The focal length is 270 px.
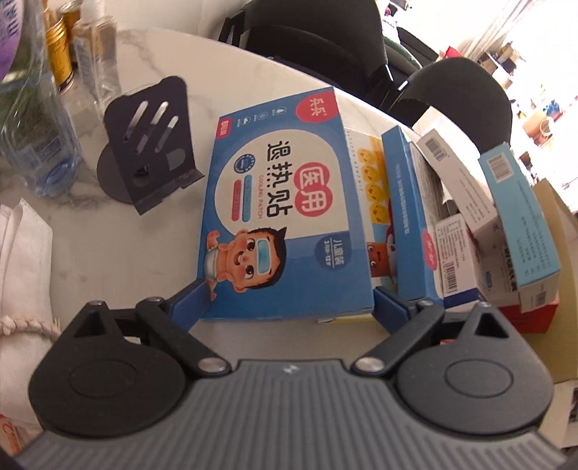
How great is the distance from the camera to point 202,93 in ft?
0.841

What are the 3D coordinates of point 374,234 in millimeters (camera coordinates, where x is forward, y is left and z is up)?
(210, -68, -9)

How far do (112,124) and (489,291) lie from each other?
325mm

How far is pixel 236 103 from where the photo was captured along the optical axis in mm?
264

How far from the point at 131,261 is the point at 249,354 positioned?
0.105 meters

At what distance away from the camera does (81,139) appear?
0.185 m

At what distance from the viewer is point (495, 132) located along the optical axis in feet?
2.371

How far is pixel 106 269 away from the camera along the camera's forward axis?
0.156 meters

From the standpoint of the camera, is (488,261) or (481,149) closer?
(488,261)

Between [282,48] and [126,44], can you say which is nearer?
[126,44]

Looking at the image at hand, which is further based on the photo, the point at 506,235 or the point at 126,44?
the point at 126,44

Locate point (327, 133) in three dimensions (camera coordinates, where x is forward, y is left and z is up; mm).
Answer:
(171, -25, 60)

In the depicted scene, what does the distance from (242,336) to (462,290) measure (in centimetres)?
16.1

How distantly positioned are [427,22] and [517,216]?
4485mm

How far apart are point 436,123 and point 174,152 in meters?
2.410

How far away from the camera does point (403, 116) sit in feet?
3.049

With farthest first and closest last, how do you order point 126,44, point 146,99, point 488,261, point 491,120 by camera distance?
1. point 491,120
2. point 126,44
3. point 488,261
4. point 146,99

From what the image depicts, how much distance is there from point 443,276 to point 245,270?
0.148 meters

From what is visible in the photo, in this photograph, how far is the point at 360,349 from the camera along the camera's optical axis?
0.626 feet

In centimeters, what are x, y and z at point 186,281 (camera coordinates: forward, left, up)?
(17.4, 7.2, -4.0)

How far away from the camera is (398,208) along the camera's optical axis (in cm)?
20.1

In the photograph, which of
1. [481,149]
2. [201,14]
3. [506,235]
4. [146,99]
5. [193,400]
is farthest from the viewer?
[481,149]

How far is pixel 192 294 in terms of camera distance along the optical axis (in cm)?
11.5
